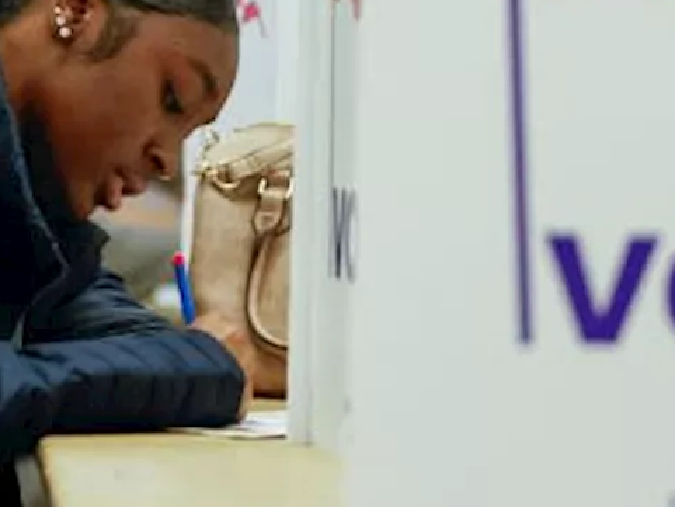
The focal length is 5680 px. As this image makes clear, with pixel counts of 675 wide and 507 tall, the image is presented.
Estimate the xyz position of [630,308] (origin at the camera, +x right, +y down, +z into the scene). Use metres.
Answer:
(0.16, 0.03, 3.05)

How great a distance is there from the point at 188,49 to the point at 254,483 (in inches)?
25.4

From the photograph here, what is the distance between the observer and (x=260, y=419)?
15.5ft

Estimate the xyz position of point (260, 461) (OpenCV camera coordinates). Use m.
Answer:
(-0.06, 0.15, 4.11)

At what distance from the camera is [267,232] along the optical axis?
5.25 meters

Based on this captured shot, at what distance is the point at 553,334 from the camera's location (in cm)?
305

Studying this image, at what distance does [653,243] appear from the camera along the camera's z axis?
306 cm

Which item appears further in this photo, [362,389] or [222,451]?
[222,451]

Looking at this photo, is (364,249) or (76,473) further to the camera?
(76,473)

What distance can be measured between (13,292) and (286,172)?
70 cm

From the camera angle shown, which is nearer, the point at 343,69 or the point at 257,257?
the point at 343,69

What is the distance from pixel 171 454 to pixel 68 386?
101 millimetres

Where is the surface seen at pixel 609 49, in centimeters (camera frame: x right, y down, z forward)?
(15, -11, 306)

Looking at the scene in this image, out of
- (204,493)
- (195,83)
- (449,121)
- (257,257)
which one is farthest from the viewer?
(257,257)

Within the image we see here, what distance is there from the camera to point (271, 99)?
5.42 metres

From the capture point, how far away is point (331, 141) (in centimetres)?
431

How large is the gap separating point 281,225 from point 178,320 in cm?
88

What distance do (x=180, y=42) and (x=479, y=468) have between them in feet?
4.49

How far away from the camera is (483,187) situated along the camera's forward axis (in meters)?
3.03

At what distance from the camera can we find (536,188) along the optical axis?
3.04m

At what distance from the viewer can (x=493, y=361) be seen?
3.05 m

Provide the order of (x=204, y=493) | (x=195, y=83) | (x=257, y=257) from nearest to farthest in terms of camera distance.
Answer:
(x=204, y=493) → (x=195, y=83) → (x=257, y=257)

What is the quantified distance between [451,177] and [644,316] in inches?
5.2
